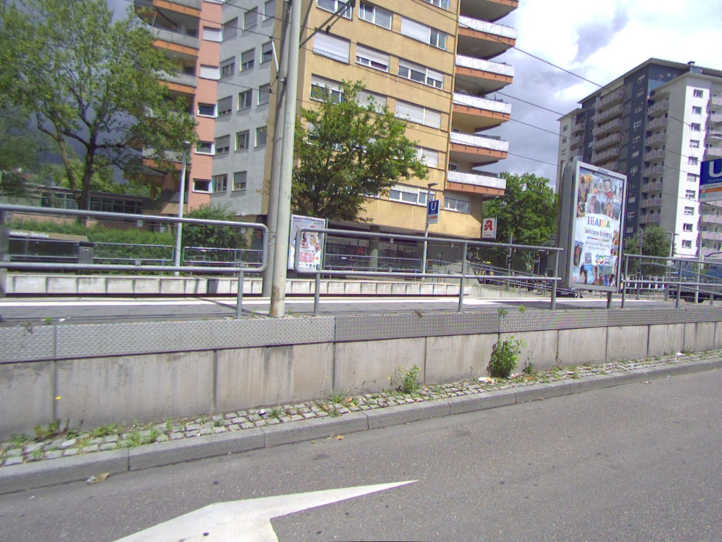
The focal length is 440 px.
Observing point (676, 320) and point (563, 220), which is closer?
point (563, 220)

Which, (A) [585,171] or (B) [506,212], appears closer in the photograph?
(A) [585,171]

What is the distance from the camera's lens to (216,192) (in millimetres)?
33534

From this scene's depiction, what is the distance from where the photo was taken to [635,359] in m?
7.01

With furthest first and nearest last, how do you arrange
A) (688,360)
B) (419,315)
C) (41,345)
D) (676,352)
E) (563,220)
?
(676,352) → (688,360) → (563,220) → (419,315) → (41,345)

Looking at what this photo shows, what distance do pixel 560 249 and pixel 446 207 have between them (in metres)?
26.8

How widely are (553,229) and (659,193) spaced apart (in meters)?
87.0

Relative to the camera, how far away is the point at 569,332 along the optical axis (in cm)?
657

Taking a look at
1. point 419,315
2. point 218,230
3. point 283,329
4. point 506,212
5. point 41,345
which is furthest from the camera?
point 506,212

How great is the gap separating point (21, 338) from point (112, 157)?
27.9m

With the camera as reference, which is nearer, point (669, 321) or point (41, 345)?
point (41, 345)

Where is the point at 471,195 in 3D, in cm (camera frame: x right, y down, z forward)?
(854, -559, 3388)

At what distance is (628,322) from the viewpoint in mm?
7306

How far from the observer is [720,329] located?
891 cm

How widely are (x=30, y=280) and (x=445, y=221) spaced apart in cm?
2640

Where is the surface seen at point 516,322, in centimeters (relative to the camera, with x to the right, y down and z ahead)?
(214, 68, 602)

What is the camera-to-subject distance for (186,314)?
434 cm

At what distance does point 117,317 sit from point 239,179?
2967 cm

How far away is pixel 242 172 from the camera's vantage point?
3173 cm

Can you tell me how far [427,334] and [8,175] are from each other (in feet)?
119

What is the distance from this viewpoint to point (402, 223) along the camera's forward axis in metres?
31.3

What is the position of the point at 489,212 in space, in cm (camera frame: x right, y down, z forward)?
(1180, -519, 4009)

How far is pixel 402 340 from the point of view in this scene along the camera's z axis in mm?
5089
